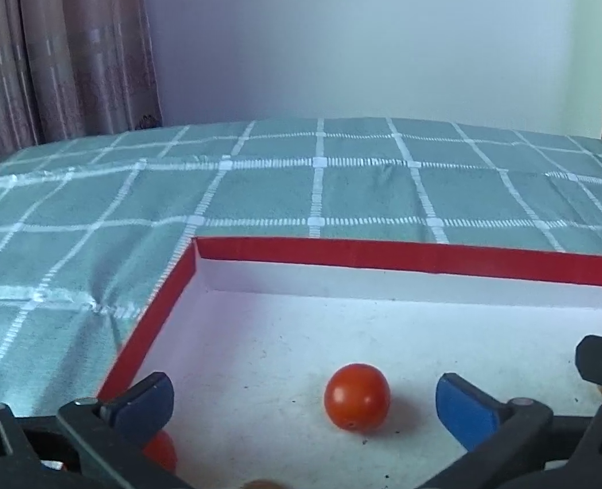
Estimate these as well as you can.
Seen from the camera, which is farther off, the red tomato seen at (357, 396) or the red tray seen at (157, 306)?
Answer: the red tray
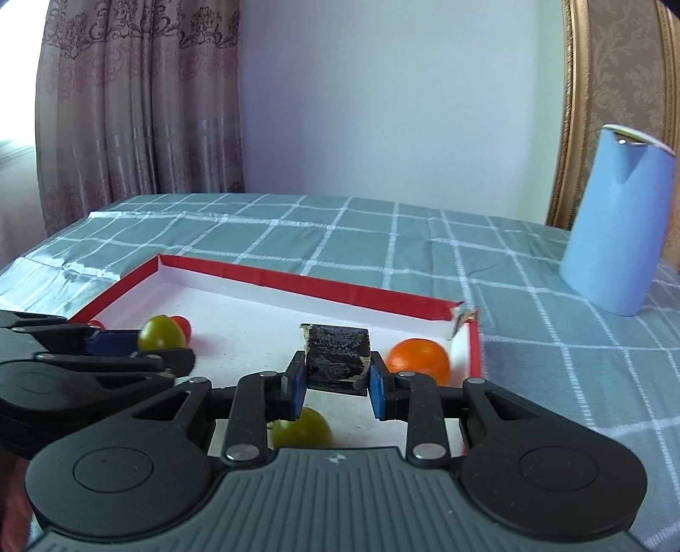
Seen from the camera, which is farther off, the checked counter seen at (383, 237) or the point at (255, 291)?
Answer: the checked counter seen at (383, 237)
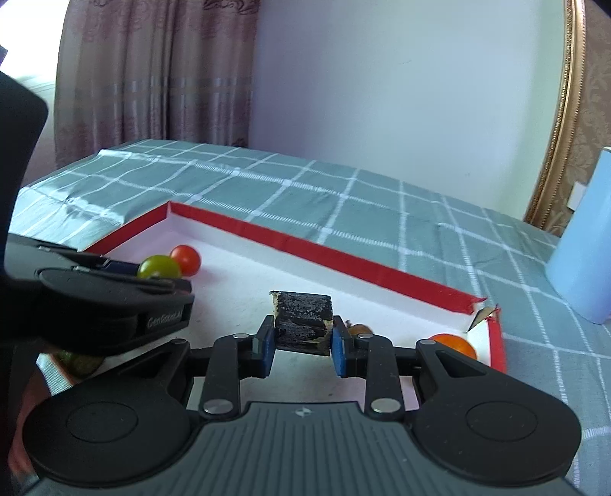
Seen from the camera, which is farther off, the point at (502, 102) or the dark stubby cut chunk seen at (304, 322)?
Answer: the point at (502, 102)
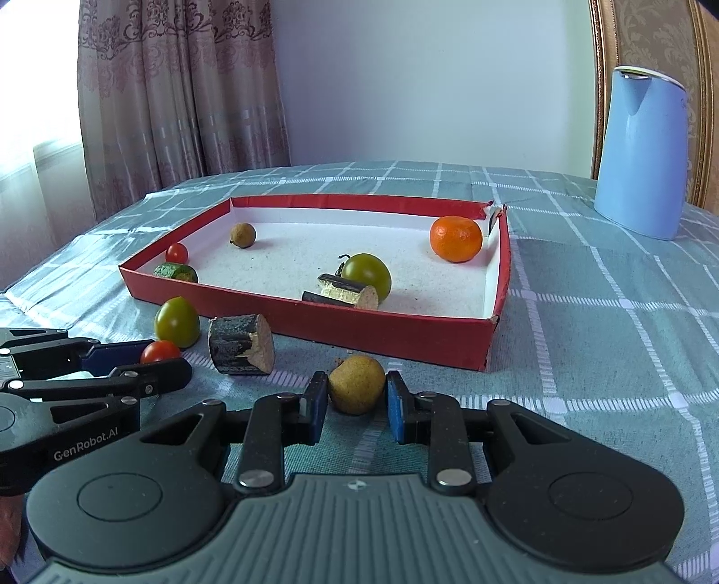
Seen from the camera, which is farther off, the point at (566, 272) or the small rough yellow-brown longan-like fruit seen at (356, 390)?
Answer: the point at (566, 272)
